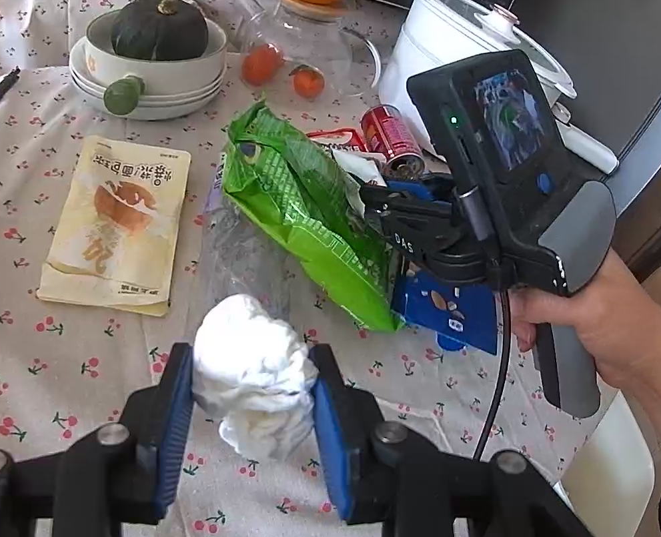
Between point (43, 103) and point (63, 258), what's the distance (cm)? Going straight from point (43, 103) to point (63, 258) covers 22.1 centimetres.
I'd like the distance from the camera to point (553, 477). In cm, please. The camera is separated from point (553, 477) by 29.5 centimetres.
What depth does the camera see point (63, 258) at (cm)? Point (63, 258) appears at a camera distance of 23.1 centimetres.
From this vantage point, how far off is point (185, 276) (cm)? The camera depth at point (185, 276) is 28.1 centimetres.
